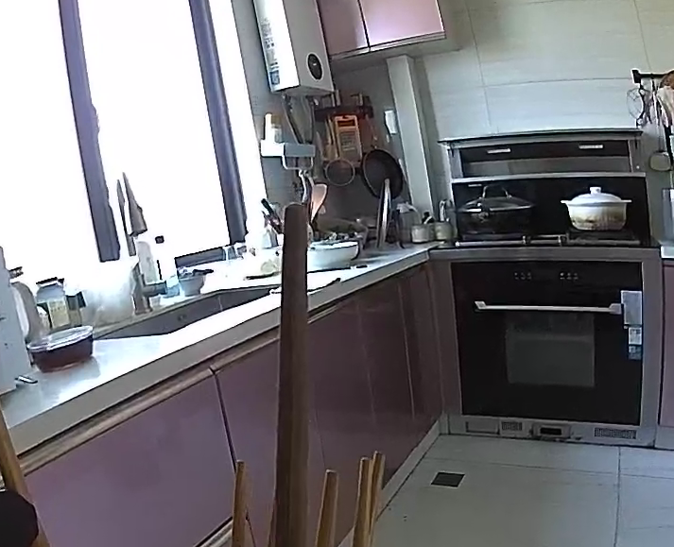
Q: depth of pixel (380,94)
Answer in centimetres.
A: 283cm
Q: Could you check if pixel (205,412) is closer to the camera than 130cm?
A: Yep
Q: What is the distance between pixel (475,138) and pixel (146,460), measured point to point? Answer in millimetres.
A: 2191mm
